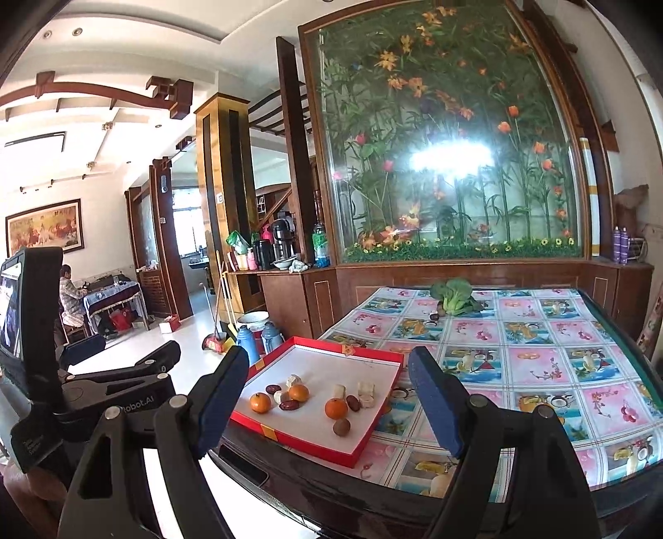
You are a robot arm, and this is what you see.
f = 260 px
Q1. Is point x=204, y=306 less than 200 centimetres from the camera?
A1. No.

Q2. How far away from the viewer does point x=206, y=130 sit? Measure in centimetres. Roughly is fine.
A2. Approximately 197 centimetres.

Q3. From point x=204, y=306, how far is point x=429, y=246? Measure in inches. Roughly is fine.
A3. Approximately 135 inches.

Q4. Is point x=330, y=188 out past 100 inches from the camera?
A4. No.

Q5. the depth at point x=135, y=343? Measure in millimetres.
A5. Approximately 2413 millimetres.

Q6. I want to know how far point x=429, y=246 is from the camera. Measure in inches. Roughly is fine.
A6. Approximately 59 inches.

